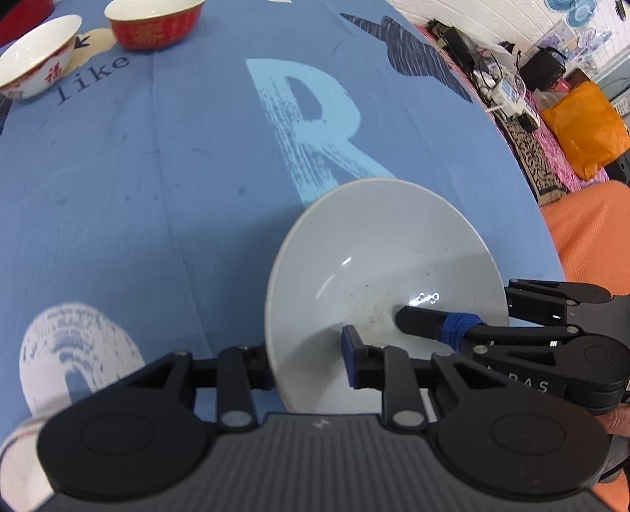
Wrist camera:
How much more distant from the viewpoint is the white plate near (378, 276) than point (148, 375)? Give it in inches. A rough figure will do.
~4 inches
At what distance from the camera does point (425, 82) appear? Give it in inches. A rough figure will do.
~13 inches
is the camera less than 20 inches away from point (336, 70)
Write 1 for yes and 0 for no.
1
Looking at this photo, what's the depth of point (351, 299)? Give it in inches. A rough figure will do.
~6 inches
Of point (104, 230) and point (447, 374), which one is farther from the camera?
point (104, 230)
